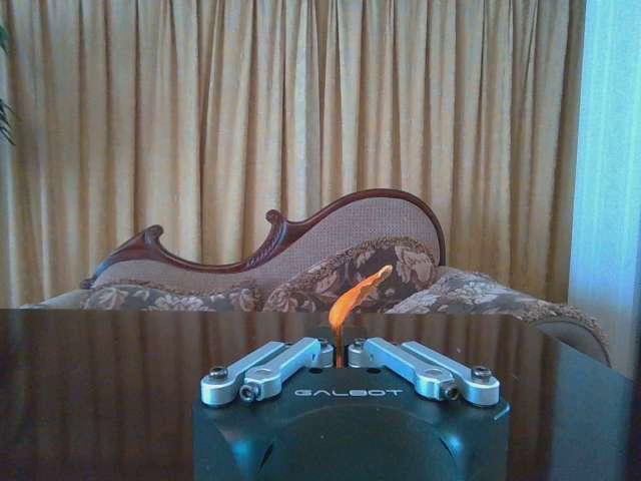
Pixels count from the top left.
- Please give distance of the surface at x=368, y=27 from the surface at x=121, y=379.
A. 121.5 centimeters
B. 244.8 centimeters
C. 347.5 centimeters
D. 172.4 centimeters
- B.
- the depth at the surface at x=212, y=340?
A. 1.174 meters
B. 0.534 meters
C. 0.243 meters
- B.
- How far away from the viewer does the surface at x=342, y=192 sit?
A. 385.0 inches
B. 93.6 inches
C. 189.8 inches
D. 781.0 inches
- B.
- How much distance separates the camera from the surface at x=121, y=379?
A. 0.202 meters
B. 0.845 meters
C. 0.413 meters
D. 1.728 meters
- C.
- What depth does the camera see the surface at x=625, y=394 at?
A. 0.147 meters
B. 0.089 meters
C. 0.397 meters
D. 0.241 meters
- C.
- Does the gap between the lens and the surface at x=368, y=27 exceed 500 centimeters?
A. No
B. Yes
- A.
